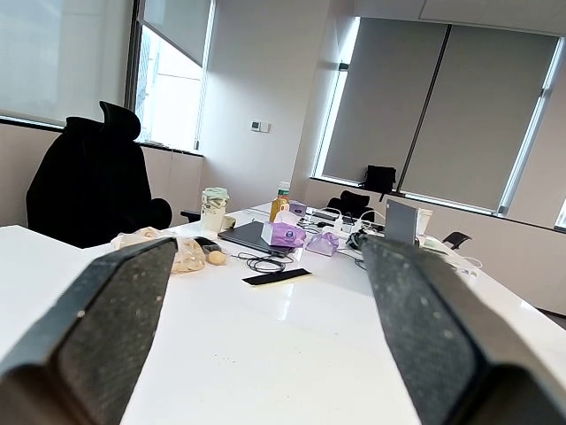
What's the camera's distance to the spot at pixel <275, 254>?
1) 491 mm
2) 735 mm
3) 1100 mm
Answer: 2
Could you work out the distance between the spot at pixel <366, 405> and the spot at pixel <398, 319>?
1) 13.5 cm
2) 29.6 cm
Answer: 2
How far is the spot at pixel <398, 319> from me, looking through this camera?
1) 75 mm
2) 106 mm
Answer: 1
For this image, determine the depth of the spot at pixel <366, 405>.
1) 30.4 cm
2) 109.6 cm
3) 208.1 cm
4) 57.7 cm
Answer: 1
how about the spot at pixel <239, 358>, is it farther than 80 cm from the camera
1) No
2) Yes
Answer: 1
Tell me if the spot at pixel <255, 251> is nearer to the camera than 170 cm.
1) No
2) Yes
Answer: 2
